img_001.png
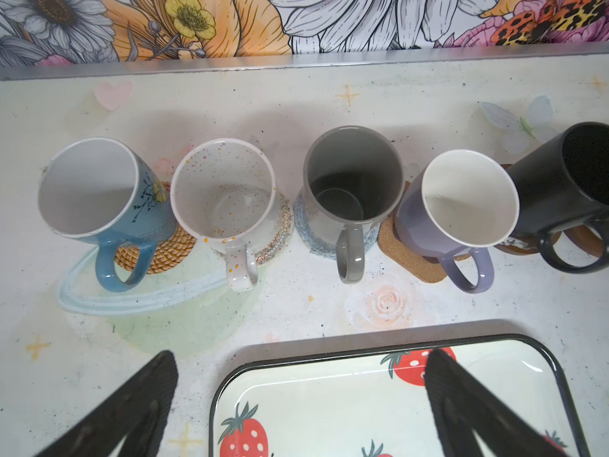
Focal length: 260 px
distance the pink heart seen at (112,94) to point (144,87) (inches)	1.7
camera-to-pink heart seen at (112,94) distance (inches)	14.0
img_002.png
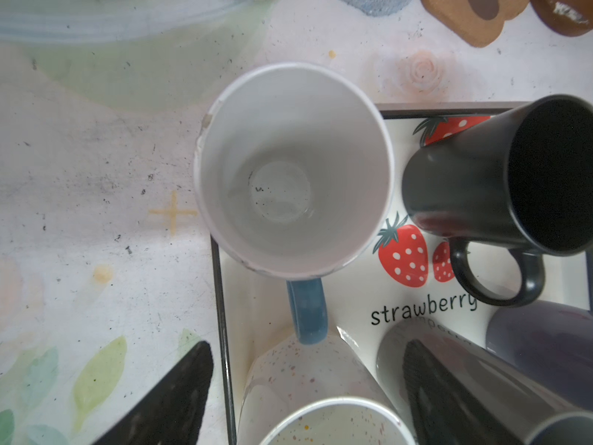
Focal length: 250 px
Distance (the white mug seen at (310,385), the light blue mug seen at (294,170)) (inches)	5.4
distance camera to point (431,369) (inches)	3.1
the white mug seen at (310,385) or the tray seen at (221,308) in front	white mug
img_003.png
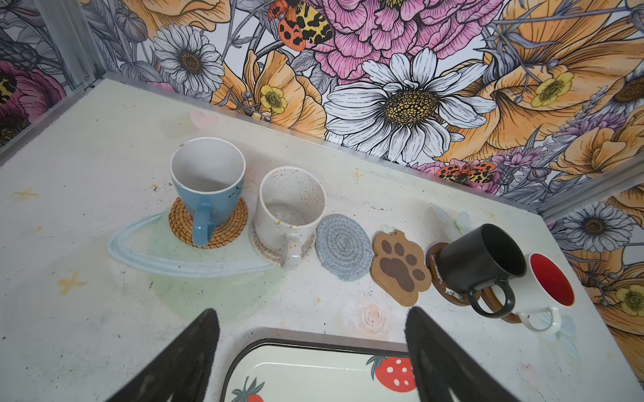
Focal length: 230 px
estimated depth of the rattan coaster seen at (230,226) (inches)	13.5
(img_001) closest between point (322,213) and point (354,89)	point (322,213)
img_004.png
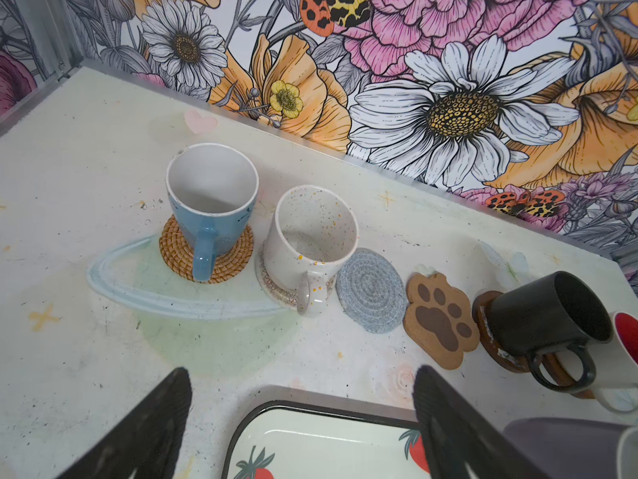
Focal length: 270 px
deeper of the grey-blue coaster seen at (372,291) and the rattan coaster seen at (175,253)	grey-blue coaster
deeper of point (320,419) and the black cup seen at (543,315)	black cup seen at (543,315)
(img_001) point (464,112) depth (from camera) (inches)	14.3
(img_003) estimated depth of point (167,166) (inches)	14.7
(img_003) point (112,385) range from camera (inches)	8.8
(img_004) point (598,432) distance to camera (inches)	8.2
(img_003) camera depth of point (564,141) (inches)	20.2
